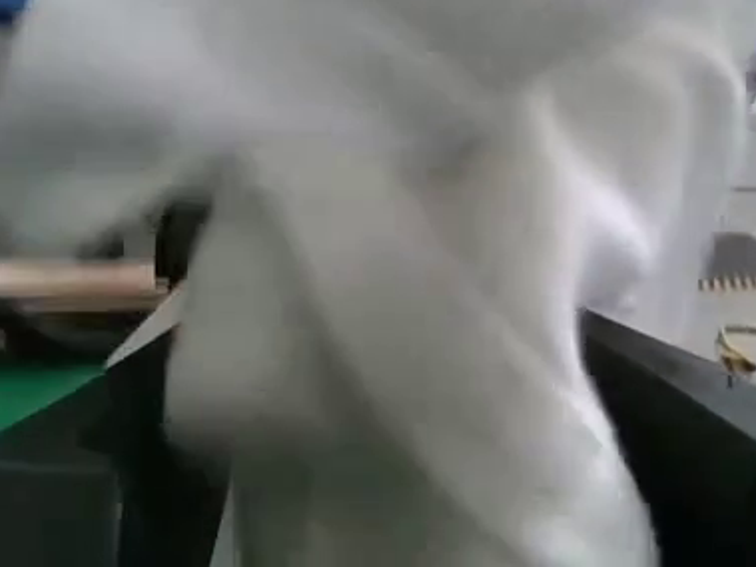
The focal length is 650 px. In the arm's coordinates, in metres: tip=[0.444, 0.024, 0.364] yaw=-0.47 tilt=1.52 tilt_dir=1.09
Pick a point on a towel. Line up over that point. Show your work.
Towel: pixel (389, 148)
Going straight down, the gripper lands at: (402, 321)
Error right in the picture: about -0.008 m
Error up in the picture: about -0.012 m (measured parallel to the ground, though from here the point appears above the landing spot)
Picture right, in the arm's axes = (cos(yaw), sin(yaw)) = (cos(-0.47), sin(-0.47)) = (0.892, -0.453)
Picture up, in the arm's axes = (-sin(yaw), cos(yaw)) = (0.453, 0.892)
Move = error right * picture right + error up * picture up = -0.008 * (0.892, -0.453) + (-0.012) * (0.453, 0.892) = (-0.013, -0.007) m
Goal = tip + move = (0.444, 0.024) + (-0.013, -0.007) = (0.431, 0.017) m
Length of the move = sqrt((-0.013)^2 + (-0.007)^2) = 0.015 m
Already lined up (within 0.02 m)? 0.015 < 0.02, so yes
